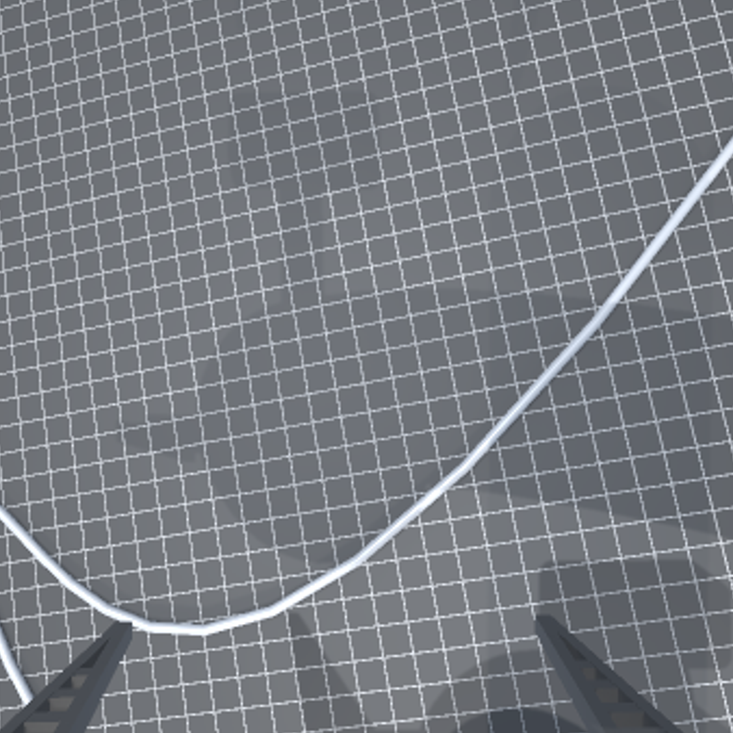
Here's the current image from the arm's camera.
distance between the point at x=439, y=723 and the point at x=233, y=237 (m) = 0.195
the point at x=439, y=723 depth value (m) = 0.228
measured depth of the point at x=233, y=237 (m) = 0.260
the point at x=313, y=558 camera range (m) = 0.240
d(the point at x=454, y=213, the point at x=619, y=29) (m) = 0.092
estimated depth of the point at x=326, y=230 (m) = 0.256
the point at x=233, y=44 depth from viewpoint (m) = 0.271
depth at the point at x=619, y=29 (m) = 0.252
